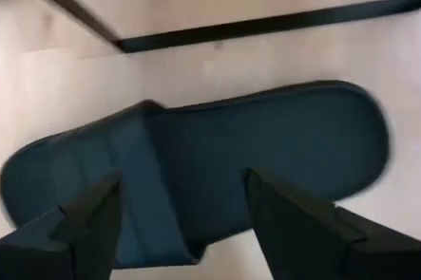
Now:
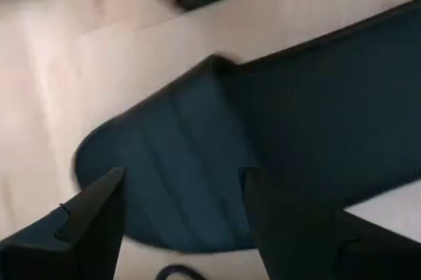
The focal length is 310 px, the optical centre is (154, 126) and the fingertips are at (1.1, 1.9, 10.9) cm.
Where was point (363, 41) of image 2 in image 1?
[261, 108]
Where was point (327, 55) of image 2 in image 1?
[235, 115]
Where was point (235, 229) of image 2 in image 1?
[145, 248]
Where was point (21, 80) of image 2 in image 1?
out of view
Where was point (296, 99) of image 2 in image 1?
[206, 145]
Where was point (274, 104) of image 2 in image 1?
[188, 147]
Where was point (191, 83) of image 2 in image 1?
[123, 121]
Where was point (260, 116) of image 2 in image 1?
[176, 155]
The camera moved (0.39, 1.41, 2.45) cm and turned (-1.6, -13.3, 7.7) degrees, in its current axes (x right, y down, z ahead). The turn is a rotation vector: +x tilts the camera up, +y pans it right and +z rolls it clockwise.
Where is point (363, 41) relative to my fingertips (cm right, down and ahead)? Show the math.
Match in image 1: (261, 108)
Lens distortion: small
Without the rotation = (261, 108) rotated by (1.6, 13.3, -7.7) degrees = (346, 76)
Disparity in y = 76 - 41 = 35 px
Pixels from centre = 76 - 126 = -50 px
Depth = (focal length * move down - pixels from centre * move ahead) / disparity = (310 * 1.41 - (-50) * 2.45) / 35 = (437.1 - (-122.5)) / 35 = 559.6 / 35 = 16.0 cm
Right of the camera ~ 10.9 cm
Down from the camera ~ -4.5 cm
From the fingertips = (right, down, depth) - fingertips = (10.9, -4.5, 16.0) - (1.1, 1.9, 10.9) = (9.8, -6.4, 5.1) cm
Between the fingers? no
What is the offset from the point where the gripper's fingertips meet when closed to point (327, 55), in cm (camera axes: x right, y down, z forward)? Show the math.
Match in image 1: (235, 115)
Lens distortion: small
Without the rotation = (235, 115) rotated by (1.6, 13.3, -7.7) degrees = (315, 88)
Disparity in y = 88 - 55 = 33 px
Pixels from centre = 88 - 126 = -38 px
Depth = (focal length * move down - pixels from centre * move ahead) / disparity = (310 * 1.41 - (-38) * 2.45) / 33 = (437.1 - (-93.1)) / 33 = 530.2 / 33 = 16.1 cm
Right of the camera = (x - centre x) * depth / focal length = (327 - 154) * 16.1 / 310 = 9.0 cm
Down from the camera = (y - centre y) * depth / focal length = (55 - 126) * 16.1 / 310 = -3.7 cm
From the fingertips = (right, down, depth) - fingertips = (9.0, -3.7, 16.1) - (1.1, 1.9, 10.9) = (7.9, -5.6, 5.2) cm
Between the fingers? no
